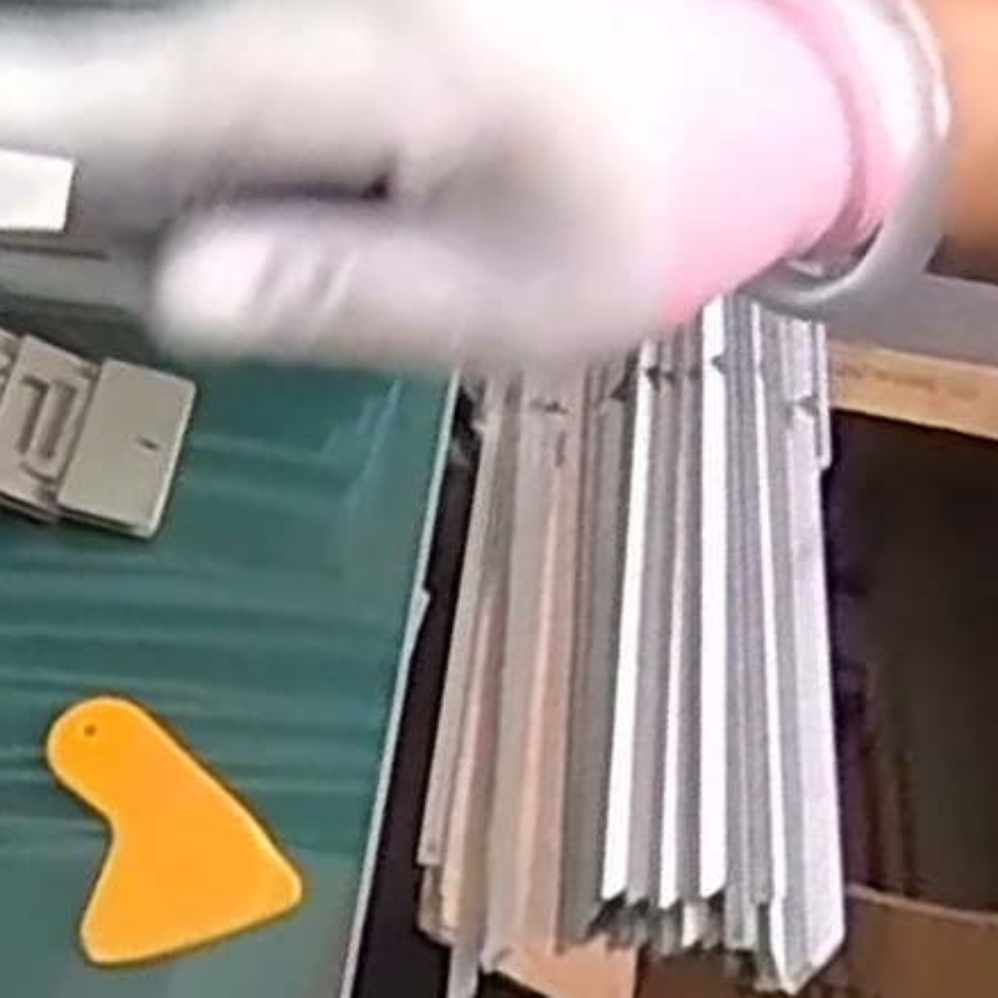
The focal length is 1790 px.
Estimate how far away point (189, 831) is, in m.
0.616
